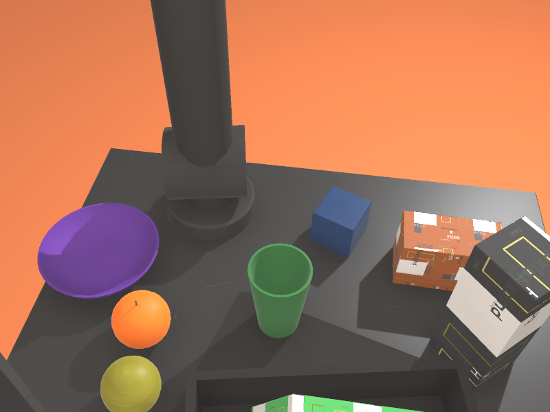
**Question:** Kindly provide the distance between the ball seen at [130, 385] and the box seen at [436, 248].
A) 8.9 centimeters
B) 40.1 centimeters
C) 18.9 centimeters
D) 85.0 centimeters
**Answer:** B

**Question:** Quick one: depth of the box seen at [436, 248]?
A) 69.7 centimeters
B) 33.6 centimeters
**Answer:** A

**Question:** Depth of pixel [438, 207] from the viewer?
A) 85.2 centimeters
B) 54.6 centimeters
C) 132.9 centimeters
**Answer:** A

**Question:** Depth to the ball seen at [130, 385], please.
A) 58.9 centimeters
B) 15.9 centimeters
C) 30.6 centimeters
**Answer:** A

